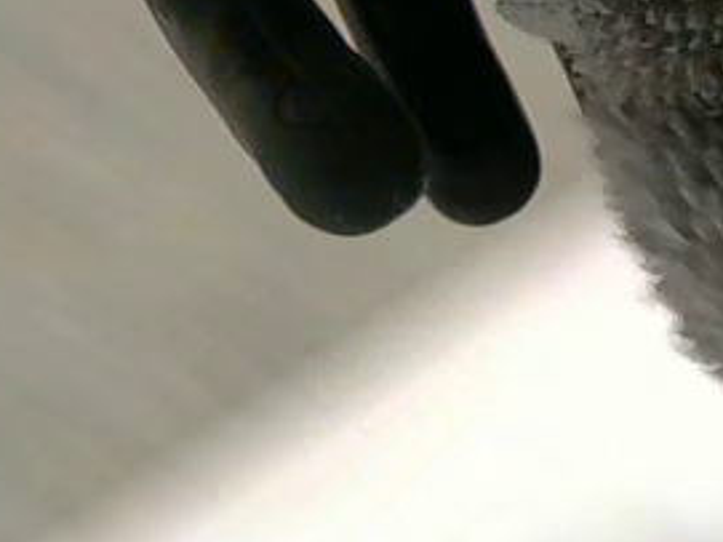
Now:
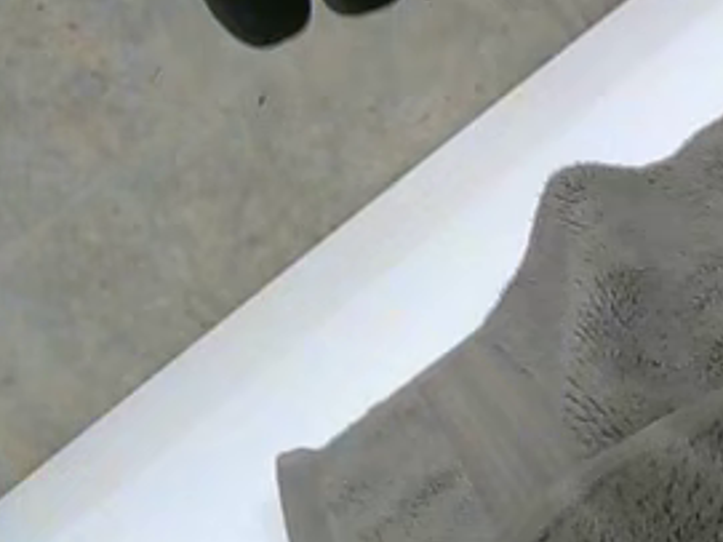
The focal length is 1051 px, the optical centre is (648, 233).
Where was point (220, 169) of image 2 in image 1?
[210, 310]
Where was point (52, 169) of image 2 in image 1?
[0, 298]
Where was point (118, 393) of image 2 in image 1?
out of view
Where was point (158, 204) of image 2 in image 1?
[129, 348]
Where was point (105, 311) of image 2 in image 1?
[44, 474]
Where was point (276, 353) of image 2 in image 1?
out of view
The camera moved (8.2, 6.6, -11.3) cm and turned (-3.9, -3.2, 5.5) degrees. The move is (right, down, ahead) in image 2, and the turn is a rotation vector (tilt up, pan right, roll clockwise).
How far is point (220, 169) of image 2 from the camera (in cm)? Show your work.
Match in image 1: (210, 310)
Lens distortion: small
With the camera's turn undone = (210, 310) rotated by (3.9, 3.2, -5.5) degrees = (285, 275)
Parallax in y = 275 - 169 = 106 px
Pixels from centre = 275 - 233 = 42 px
Depth = (focal length × move down - pixels from centre × move ahead) / parallax = (1051 × 6.6 - 42 × (-11.3)) / 106 = (6936.6 - (-474.6)) / 106 = 7411.2 / 106 = 69.9 cm
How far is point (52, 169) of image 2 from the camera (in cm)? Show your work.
Match in image 1: (0, 298)
Lens distortion: small
With the camera's turn undone = (0, 298) rotated by (3.9, 3.2, -5.5) degrees = (86, 282)
Parallax in y = 282 - 169 = 113 px
Pixels from centre = 282 - 233 = 49 px
Depth = (focal length × move down - pixels from centre × move ahead) / parallax = (1051 × 6.6 - 49 × (-11.3)) / 113 = (6936.6 - (-553.7)) / 113 = 7490.3 / 113 = 66.3 cm
